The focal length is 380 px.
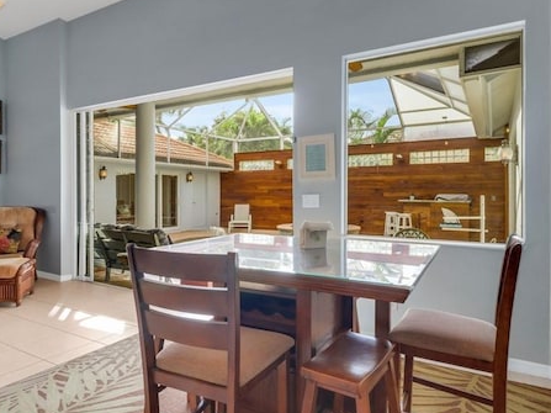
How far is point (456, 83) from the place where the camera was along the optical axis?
3709 mm

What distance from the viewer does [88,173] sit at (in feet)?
17.4

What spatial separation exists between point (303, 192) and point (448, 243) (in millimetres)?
1255

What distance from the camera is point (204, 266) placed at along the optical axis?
3.84 feet

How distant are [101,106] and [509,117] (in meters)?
4.72

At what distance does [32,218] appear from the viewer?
4.99 meters

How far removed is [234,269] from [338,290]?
0.36 metres

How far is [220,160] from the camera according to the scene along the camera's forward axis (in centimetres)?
1216

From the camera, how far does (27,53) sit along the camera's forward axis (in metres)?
5.47

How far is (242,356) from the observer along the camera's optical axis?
54.2 inches

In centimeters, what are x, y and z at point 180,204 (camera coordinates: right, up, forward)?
(-302, 8, 1184)

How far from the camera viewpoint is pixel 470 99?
13.6 ft

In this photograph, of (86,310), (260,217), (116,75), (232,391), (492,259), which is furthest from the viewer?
(260,217)

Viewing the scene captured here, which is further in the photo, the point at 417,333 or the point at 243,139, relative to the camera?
the point at 243,139

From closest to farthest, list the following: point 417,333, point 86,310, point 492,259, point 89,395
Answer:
point 417,333, point 89,395, point 492,259, point 86,310

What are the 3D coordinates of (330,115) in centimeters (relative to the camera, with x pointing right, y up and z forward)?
(48, 79, 330)

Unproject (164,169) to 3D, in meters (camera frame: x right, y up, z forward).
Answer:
(-3.38, 1.12, 11.36)

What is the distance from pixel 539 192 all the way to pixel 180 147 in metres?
9.83

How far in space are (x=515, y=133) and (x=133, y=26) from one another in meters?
4.30

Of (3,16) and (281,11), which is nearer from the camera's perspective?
(281,11)

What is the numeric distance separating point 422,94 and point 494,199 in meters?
1.31

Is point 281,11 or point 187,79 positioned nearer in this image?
point 281,11

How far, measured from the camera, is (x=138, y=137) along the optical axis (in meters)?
7.18
